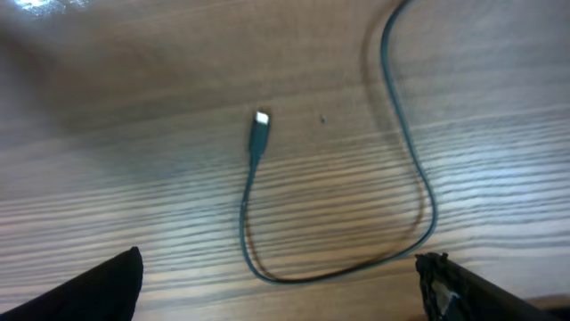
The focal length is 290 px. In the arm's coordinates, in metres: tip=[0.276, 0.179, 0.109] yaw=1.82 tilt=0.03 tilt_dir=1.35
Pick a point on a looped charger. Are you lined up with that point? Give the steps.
Looped charger: pixel (256, 134)
Where the gripper would land: (277, 134)
Gap right in the picture ≈ -0.014 m
Gap up in the picture ≈ 0.002 m
Picture right, in the arm's axes = (cos(yaw), sin(yaw)) = (cos(1.82), sin(1.82)) = (-0.247, 0.969)
Picture up, in the arm's axes = (-sin(yaw), cos(yaw)) = (-0.969, -0.247)
Move = gap right × picture right + gap up × picture up = -0.014 × (-0.247, 0.969) + 0.002 × (-0.969, -0.247) = (0.002, -0.014) m
Target = tip + move = (0.276, 0.179) + (0.002, -0.014) = (0.278, 0.165) m
Distance to move = √(0.002² + (-0.014)²) = 0.014 m
Lined up (within 0.02 m)? 0.014 < 0.02, so yes
